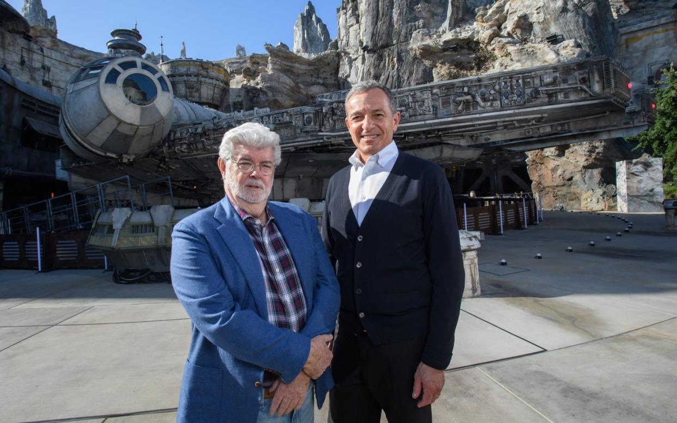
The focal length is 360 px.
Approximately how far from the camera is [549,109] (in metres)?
9.77

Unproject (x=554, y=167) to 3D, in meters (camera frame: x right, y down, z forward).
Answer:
(18.97, -3.84, 31.45)

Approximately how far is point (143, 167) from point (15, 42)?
1691cm

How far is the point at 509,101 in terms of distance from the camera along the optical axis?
32.7 ft

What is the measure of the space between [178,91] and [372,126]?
24.3m

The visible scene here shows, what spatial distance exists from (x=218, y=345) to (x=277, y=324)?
0.28m

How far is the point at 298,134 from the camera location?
1100 centimetres

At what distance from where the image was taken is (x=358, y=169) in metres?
2.09

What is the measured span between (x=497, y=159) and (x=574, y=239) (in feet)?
38.7

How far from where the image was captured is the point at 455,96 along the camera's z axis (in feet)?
33.1

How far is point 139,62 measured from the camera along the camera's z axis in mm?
10414

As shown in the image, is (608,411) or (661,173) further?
(661,173)

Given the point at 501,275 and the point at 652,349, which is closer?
the point at 652,349

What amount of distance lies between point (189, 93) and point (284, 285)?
80.3 feet

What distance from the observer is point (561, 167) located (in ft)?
101

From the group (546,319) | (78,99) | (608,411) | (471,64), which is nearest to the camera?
(608,411)

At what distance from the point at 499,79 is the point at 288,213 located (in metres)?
10.1

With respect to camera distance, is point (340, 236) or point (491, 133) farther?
point (491, 133)

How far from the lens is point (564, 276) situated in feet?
21.1

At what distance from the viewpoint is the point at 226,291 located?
4.99 feet

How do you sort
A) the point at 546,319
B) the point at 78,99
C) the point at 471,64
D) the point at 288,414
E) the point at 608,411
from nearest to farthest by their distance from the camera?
the point at 288,414 < the point at 608,411 < the point at 546,319 < the point at 78,99 < the point at 471,64

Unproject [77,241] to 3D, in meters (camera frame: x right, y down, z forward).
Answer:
(-6.97, 0.80, 9.55)

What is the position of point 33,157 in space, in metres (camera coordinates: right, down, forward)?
(-15.09, -2.67, 17.69)
